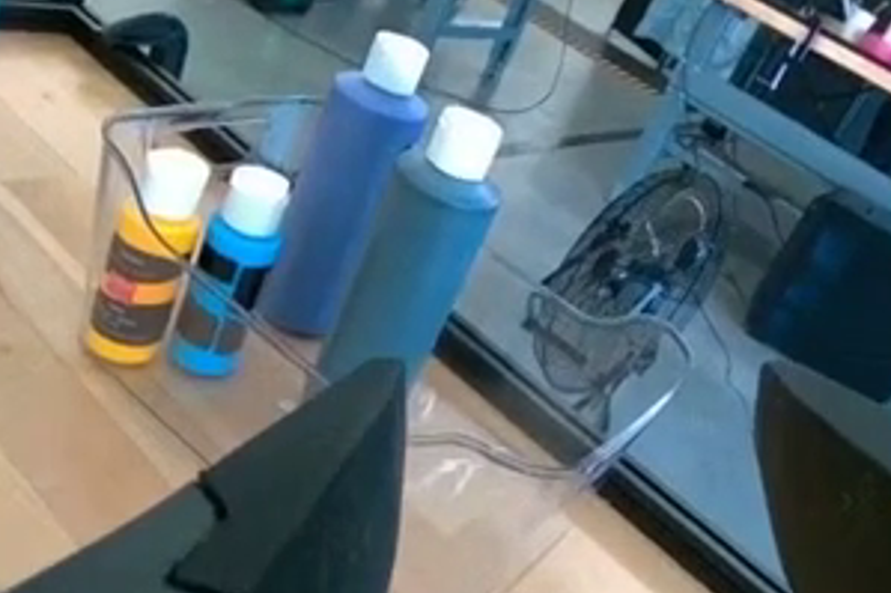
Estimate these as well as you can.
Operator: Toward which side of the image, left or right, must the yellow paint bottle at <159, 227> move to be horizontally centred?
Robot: right
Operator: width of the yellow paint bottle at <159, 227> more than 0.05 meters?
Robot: No
